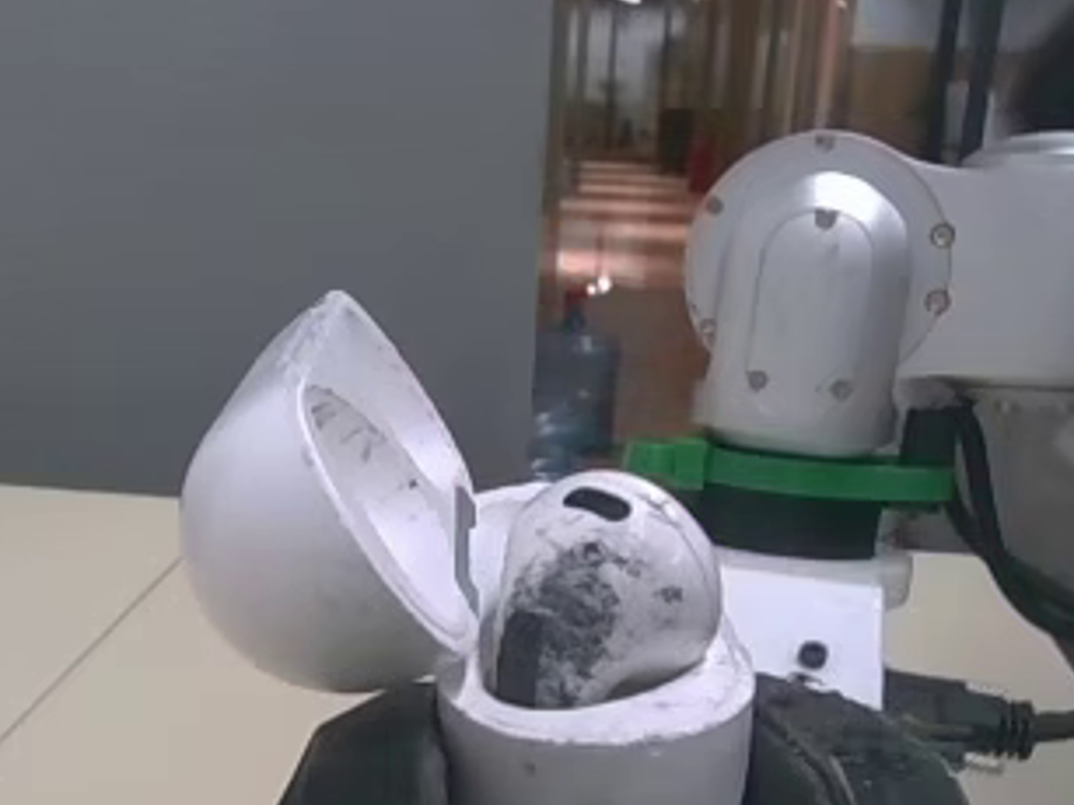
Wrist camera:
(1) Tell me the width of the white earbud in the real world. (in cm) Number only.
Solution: 1.3
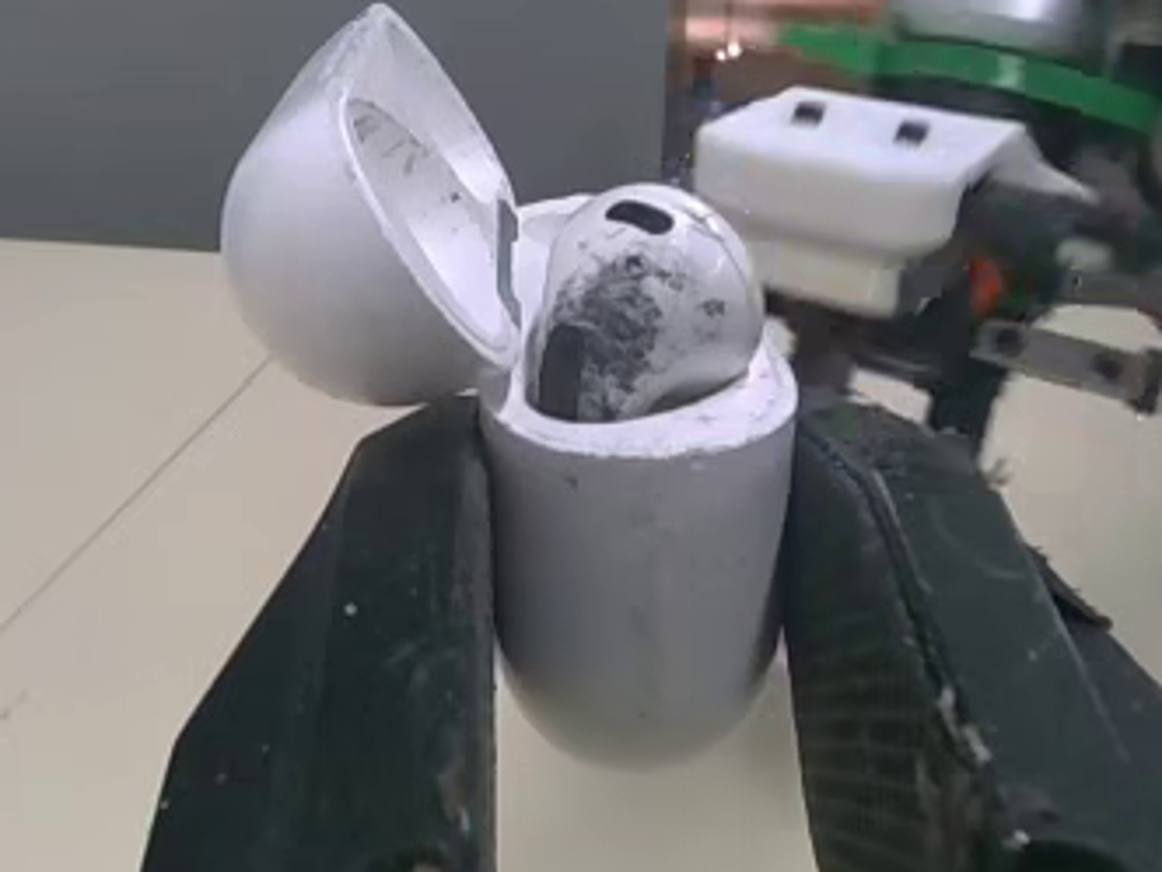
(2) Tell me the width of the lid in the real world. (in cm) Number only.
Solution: 2.1
